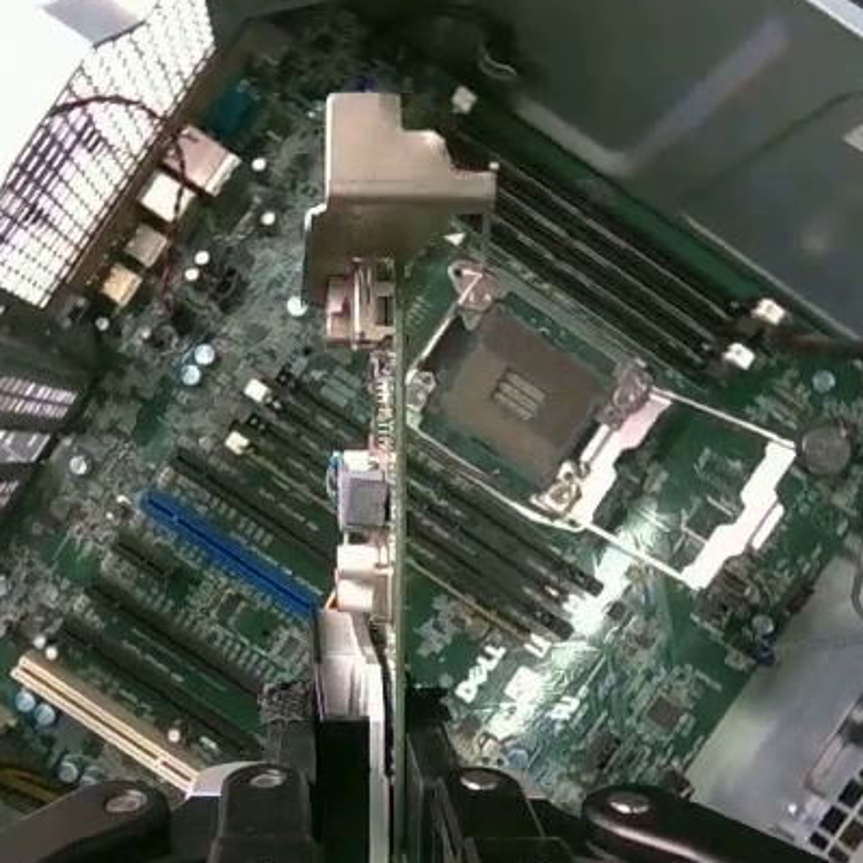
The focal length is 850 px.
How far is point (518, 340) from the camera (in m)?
0.338
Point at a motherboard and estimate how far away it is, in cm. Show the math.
Pixel: (639, 483)
Endpoints: (93, 327), (718, 719)
Span in pixels = √((718 - 93)² + (719 - 327)²) = 738 px
Real span ≈ 29.8 cm
Distance from the camera = focal length × real span / span in pixels = 850 × 29.8 / 738 = 34.3 cm
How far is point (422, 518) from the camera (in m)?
0.341
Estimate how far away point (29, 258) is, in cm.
26.8
